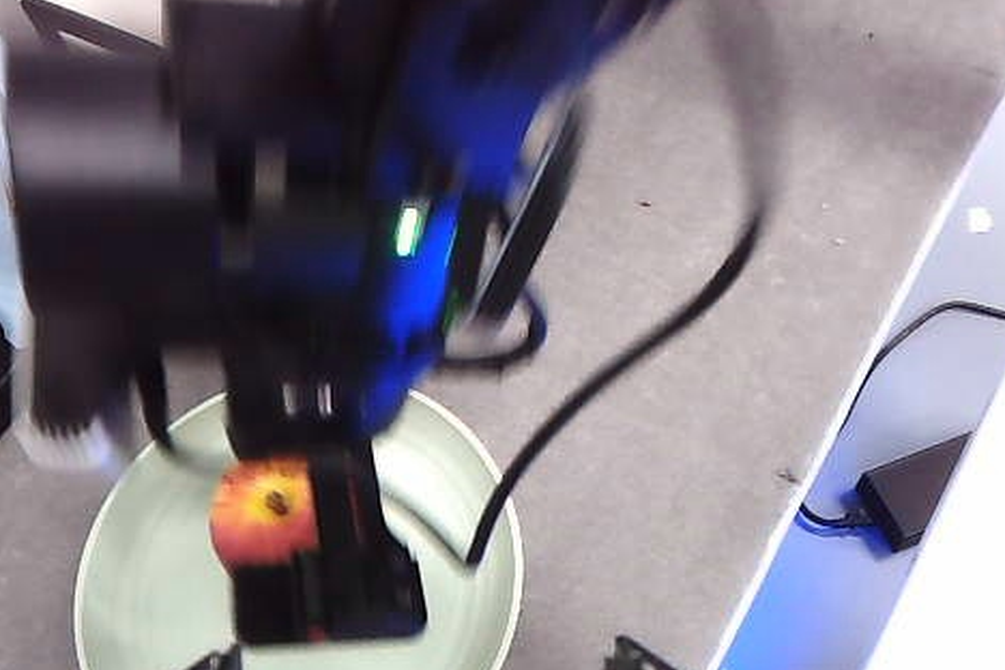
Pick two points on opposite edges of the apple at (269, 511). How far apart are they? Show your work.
True size ≈ 3.3 cm
Edge pixels: (211, 518), (314, 506)
Size in pixels = √((314 - 211)² + (518 - 506)²) = 104 px
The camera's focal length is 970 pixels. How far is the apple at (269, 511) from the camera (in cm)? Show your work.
Distance from the camera = focal length · true size / size in pixels = 970 · 3.3 / 104 = 30.8 cm
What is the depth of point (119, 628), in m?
0.46
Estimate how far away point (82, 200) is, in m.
0.20
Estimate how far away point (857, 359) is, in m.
0.44
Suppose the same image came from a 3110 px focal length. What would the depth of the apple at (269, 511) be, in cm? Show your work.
Distance from the camera = focal length · true size / size in pixels = 3110 · 3.3 / 104 = 98.7 cm
